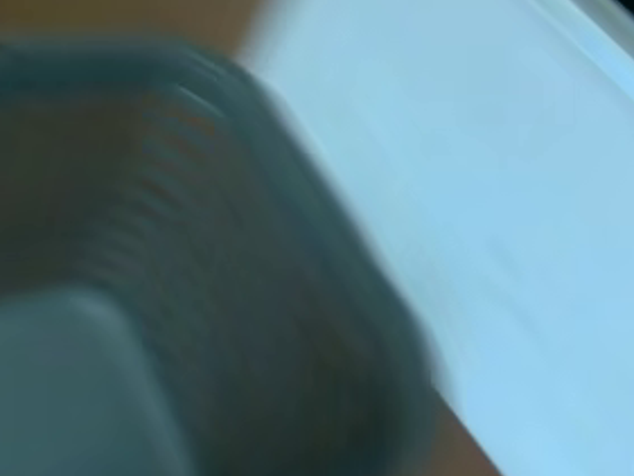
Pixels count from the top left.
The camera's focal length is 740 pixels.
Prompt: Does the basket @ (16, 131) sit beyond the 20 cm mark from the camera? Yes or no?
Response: Yes

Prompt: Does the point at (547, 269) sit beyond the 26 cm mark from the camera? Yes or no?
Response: Yes

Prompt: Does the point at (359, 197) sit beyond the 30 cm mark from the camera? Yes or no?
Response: Yes

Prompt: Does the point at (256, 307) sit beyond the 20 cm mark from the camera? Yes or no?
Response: Yes

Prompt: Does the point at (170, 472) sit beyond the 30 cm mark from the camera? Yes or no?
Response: Yes

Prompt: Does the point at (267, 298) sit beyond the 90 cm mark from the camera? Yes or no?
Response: No

